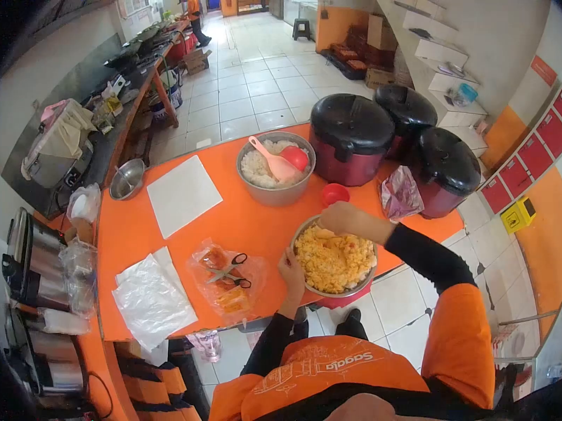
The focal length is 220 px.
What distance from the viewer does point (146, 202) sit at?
2.466ft

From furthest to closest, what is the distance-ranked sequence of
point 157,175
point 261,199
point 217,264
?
point 157,175 → point 261,199 → point 217,264

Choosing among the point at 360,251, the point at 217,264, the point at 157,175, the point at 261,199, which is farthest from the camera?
the point at 157,175

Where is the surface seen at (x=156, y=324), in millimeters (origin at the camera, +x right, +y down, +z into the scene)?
(-389, 344, 508)

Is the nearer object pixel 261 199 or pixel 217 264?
pixel 217 264

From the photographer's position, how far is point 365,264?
1.700 feet

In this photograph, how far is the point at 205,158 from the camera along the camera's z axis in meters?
0.813

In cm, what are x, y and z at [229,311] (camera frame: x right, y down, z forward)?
(-14.8, 28.0, 54.4)

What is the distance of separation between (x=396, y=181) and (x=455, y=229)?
326 millimetres

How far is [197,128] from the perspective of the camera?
2.234 metres

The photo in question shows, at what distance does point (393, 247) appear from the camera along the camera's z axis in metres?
0.343

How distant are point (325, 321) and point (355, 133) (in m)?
1.213

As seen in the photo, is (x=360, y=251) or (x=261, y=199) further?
(x=261, y=199)

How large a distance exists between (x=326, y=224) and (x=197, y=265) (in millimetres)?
409

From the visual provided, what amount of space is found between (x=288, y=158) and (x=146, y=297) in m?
0.632

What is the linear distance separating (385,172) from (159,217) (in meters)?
0.861

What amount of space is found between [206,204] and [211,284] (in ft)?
0.897

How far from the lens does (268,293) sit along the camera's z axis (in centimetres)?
56.2

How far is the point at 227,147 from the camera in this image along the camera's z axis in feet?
2.704

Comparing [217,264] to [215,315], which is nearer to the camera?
[215,315]

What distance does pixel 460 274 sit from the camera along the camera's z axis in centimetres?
26.5

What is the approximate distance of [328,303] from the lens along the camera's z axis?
1020mm

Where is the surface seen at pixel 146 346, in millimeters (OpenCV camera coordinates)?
(-409, 398, 448)
